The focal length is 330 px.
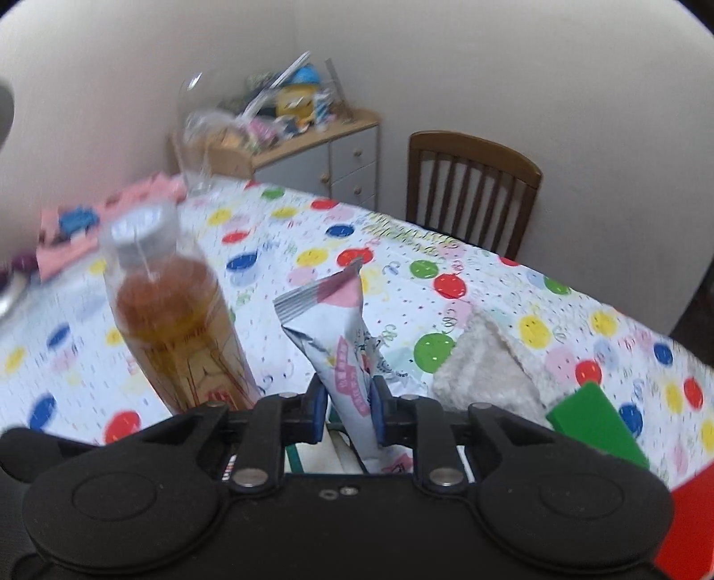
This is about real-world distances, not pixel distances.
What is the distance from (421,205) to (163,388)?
1.07 m

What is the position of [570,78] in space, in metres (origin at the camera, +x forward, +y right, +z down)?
(0.603, 0.607, -0.622)

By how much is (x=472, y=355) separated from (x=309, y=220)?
12.47 inches

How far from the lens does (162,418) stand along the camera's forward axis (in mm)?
242

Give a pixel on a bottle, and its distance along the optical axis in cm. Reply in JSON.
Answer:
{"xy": [174, 321], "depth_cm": 14.3}

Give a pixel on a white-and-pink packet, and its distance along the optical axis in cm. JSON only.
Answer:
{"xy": [339, 339], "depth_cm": 13.5}

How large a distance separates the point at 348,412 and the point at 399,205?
112.5cm

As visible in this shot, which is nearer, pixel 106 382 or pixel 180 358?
pixel 180 358

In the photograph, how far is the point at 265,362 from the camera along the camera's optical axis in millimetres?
292

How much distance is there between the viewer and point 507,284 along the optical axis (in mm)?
379

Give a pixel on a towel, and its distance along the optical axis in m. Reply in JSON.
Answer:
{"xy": [481, 370], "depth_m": 0.257}

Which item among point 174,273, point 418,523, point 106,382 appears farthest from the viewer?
point 106,382

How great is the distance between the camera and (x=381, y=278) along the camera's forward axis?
382 millimetres

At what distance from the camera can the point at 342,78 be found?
96.2cm

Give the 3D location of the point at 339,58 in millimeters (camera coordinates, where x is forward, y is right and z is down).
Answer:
(918, -37, -846)

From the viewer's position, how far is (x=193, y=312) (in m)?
0.15

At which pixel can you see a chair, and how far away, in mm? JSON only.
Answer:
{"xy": [469, 192], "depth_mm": 981}

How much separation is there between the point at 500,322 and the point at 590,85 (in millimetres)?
836

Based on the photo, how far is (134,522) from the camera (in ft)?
0.13

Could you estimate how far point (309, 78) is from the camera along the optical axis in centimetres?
91.8

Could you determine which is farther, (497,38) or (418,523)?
(497,38)
